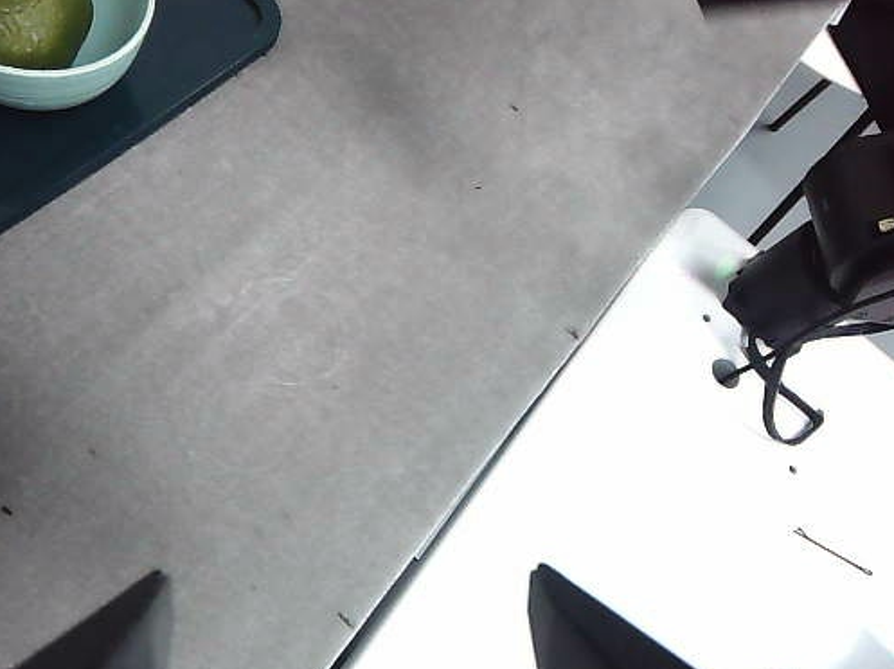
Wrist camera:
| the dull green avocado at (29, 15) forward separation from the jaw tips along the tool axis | 0.335 m |
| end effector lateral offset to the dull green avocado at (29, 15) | left by 0.159 m |
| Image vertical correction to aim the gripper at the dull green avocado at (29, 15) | up |
